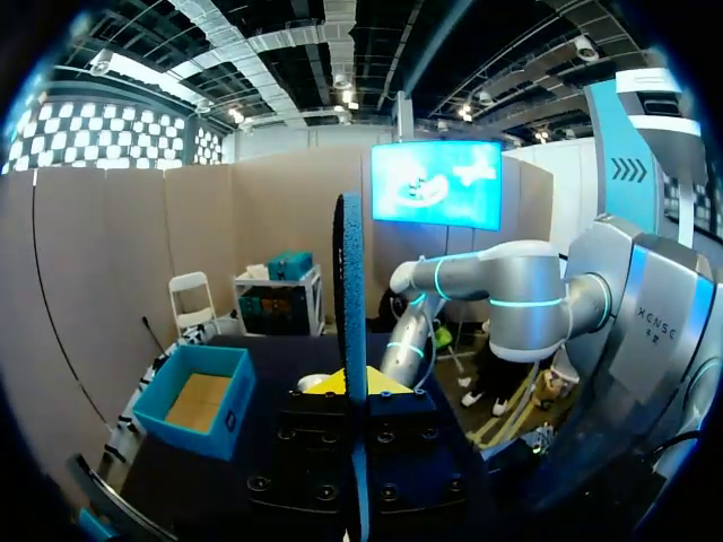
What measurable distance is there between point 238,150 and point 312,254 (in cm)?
615.2

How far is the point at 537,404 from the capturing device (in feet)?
4.104

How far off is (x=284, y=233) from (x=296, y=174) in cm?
63.2

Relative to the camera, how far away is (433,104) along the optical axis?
503.6 cm

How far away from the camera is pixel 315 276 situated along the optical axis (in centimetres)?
224.9

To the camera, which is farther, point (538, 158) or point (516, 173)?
point (538, 158)

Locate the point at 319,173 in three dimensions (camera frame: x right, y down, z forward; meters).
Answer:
(-0.399, -1.012, 2.169)

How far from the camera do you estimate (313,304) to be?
2087mm

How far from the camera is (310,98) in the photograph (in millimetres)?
5107

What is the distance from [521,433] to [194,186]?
3.597m

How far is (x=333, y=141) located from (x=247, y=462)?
7096mm

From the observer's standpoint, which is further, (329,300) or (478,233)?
(329,300)

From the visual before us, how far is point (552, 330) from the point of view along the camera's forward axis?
262mm

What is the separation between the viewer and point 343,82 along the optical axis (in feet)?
12.413

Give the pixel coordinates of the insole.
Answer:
(351, 294)

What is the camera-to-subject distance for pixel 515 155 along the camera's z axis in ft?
9.306

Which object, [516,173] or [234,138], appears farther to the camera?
[234,138]

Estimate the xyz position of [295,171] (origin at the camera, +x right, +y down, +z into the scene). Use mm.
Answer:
(-650, -1066, 2190)
